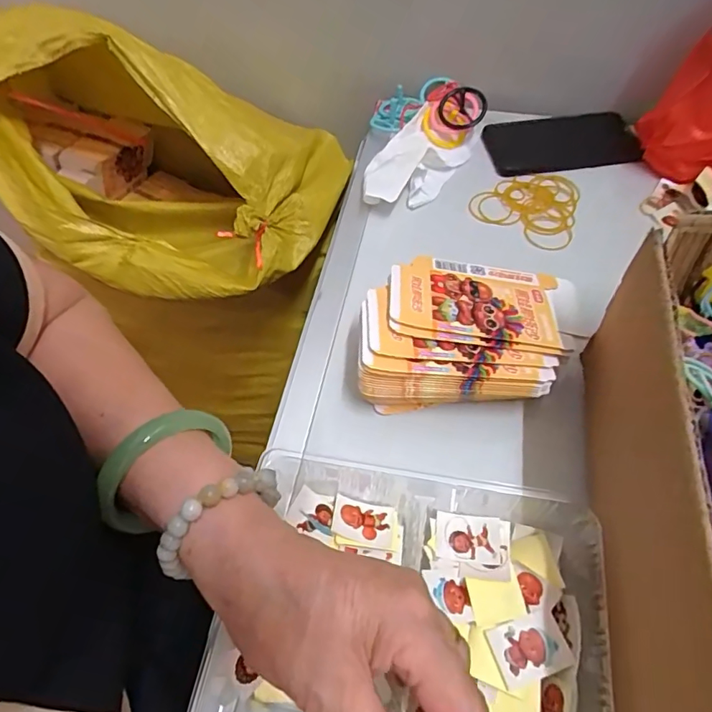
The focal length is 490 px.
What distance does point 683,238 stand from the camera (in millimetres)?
275

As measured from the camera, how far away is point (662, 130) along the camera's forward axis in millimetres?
476

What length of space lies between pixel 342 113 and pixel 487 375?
506 mm

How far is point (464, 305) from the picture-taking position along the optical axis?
351 millimetres

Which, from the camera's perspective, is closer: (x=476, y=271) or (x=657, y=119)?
(x=476, y=271)

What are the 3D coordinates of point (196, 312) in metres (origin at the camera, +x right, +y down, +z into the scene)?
(-0.245, -0.067, 0.758)

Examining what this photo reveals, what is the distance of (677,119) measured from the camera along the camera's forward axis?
1.495 feet

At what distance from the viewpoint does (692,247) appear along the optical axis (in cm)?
28.0

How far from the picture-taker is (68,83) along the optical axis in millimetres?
696

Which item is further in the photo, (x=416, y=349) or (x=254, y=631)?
(x=416, y=349)

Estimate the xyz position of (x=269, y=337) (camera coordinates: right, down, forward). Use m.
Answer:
(-0.132, -0.028, 0.753)

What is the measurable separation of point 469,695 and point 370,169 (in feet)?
1.47

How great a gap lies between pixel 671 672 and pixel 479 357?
0.684 feet

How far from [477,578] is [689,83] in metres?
0.44

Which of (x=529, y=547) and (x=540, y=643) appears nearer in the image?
(x=540, y=643)

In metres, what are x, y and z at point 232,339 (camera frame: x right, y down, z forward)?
(-0.192, -0.026, 0.770)

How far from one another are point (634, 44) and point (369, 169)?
27.9 centimetres

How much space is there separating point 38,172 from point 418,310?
51.8cm

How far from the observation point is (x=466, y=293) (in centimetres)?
36.1

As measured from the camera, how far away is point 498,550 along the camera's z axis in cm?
30.7

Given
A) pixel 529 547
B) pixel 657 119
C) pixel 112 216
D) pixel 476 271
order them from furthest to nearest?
pixel 112 216, pixel 657 119, pixel 476 271, pixel 529 547

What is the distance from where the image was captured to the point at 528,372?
0.33 meters

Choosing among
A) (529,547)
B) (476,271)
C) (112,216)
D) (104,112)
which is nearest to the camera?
(529,547)
